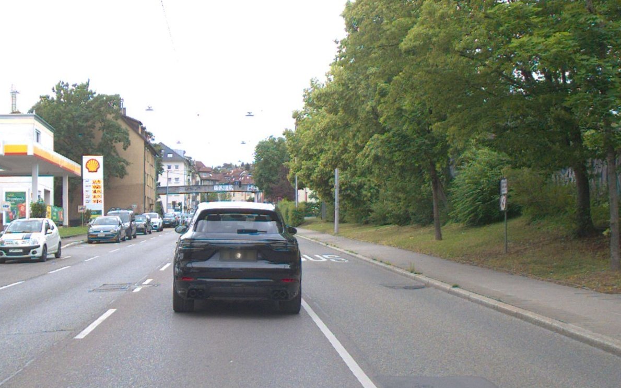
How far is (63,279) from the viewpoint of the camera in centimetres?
1986

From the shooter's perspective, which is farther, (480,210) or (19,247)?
(480,210)

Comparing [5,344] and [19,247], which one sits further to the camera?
[19,247]

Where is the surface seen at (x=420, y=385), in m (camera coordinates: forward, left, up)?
(7.76, -1.00, -1.67)

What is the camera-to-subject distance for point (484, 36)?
19661 millimetres

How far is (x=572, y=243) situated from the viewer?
2258 cm

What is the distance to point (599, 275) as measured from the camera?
16688 mm

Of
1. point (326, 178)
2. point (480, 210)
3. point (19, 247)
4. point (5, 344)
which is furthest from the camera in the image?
point (326, 178)

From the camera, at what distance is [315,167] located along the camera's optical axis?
57.9 meters

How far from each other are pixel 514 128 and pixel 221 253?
15.9 metres

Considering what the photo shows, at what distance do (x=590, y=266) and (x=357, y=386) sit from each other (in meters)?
12.1

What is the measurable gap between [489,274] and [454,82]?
732 centimetres

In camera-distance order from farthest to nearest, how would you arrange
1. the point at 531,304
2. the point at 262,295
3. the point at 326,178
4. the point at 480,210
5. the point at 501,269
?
1. the point at 326,178
2. the point at 480,210
3. the point at 501,269
4. the point at 531,304
5. the point at 262,295

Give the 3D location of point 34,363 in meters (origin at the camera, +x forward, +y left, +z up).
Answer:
(8.37, 2.80, -1.64)

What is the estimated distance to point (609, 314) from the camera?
1206 cm

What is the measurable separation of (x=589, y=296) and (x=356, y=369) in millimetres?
7295

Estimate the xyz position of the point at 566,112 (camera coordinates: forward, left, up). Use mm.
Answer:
(19462, -5760, 1752)

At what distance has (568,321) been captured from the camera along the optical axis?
37.7 feet

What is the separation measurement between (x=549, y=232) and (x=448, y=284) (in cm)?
951

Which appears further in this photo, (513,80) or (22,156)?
(22,156)

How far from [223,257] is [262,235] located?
2.24ft

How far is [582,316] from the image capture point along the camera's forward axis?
1200cm

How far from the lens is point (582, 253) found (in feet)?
68.7
